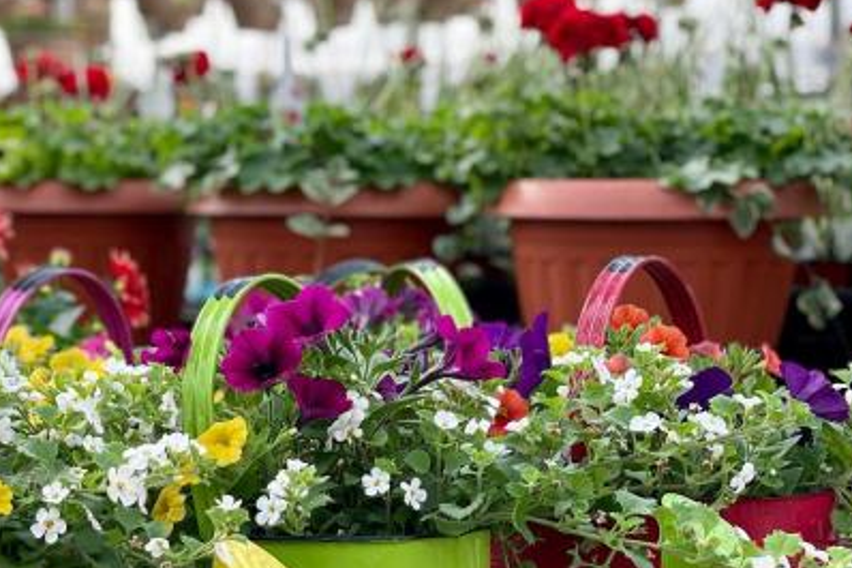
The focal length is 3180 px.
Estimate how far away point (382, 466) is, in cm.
176.9
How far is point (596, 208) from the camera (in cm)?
295.0
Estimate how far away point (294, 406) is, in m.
1.812
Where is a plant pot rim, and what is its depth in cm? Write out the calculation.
Location: (630, 202)
Edge pixels: (497, 202), (818, 202)
Apparent size = 818 - 497 = 321 px
True size ≈ 29.9 cm
Depth = focal length * true size / apparent size = 3180 * 29.9 / 321 = 296.2 cm
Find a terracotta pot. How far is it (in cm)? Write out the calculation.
Location: (647, 228)
Edge pixels: (497, 211), (793, 275)
Apparent size = sqrt((793 - 497)^2 + (275 - 211)^2) = 303 px
True size ≈ 28.3 cm
Depth = focal length * true size / apparent size = 3180 * 28.3 / 303 = 297.0 cm
